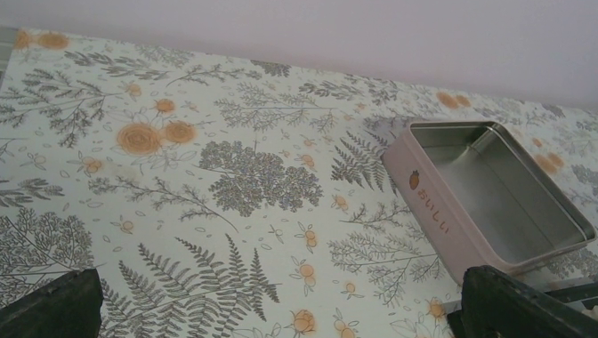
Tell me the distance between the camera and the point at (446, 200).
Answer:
~15.8 inches
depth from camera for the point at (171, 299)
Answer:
~11.1 inches
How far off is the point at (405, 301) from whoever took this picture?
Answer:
~14.3 inches
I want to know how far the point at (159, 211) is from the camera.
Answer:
~12.6 inches
